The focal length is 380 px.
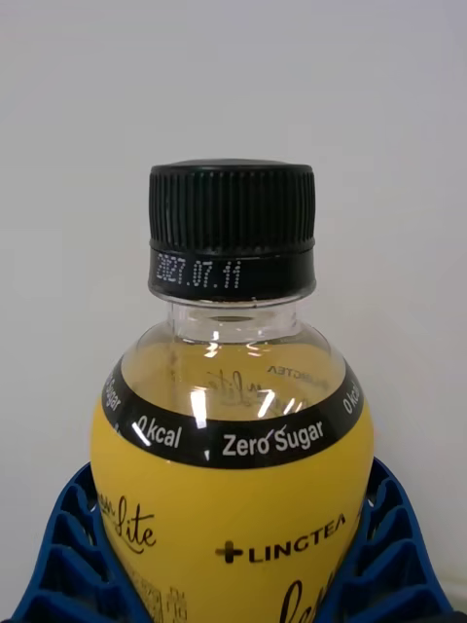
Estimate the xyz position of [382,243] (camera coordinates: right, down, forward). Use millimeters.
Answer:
(73, -33, 185)

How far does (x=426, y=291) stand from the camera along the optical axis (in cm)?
18.4

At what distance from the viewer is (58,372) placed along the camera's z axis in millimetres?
231

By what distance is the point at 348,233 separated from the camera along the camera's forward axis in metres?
0.188

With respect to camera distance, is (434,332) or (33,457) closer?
(434,332)

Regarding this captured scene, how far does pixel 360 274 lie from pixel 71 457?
204 millimetres

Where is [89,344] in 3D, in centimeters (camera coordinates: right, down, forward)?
(-8.4, 1.9, 22.4)

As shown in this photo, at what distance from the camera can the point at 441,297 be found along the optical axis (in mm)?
184

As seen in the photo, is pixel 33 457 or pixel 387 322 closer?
pixel 387 322

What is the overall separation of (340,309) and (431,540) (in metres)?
0.140

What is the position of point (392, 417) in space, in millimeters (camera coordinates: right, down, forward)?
(83, 54, 195)

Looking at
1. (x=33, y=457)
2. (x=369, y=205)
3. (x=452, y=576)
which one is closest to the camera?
(x=369, y=205)

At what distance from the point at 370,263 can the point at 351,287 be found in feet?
0.048

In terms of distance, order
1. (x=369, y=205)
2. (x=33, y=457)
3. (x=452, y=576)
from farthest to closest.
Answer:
(x=33, y=457) > (x=452, y=576) > (x=369, y=205)

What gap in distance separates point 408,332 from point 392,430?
5.2 cm

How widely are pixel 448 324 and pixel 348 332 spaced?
4.7 cm

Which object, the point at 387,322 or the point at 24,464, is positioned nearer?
the point at 387,322

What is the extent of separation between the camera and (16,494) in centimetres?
25.0

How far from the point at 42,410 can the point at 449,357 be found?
0.236 m

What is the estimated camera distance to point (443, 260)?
0.181 m

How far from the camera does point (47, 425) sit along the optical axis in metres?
0.238

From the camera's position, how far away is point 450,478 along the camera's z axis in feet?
0.648

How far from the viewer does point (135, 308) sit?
21.5cm
